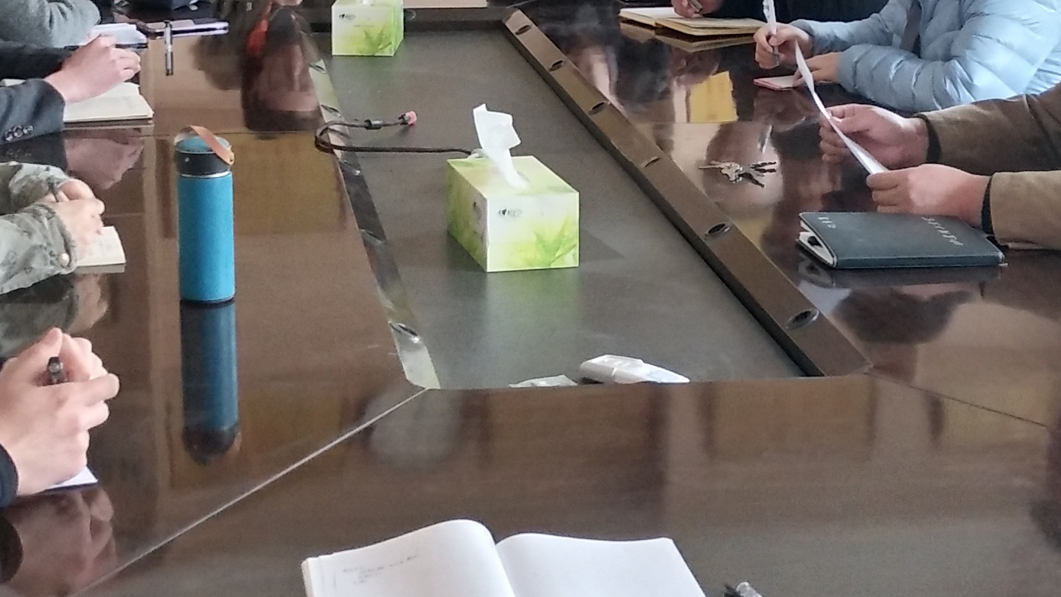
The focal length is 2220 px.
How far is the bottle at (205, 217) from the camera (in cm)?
244.2
